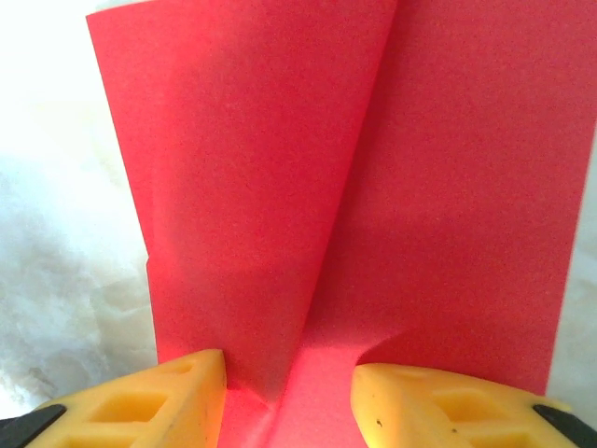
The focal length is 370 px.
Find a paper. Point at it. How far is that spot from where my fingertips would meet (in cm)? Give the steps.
Where the fingertips would meet: at (301, 366), depth ≈ 9.3 cm
Paper: at (373, 186), depth ≈ 6.6 cm
Ahead = object depth - fingertip depth = 6.6 - 9.3 = -2.7 cm
Right of the fingertips ≈ 1.3 cm
Down from the fingertips ≈ -4.3 cm
Straight-line distance = sqrt(ahead^2 + right^2 + down^2) = sqrt((-2.7)^2 + 1.3^2 + (-4.3)^2) = 5.2 cm
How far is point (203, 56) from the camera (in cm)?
6.8
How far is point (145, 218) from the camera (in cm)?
8.7
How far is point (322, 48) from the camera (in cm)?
6.1
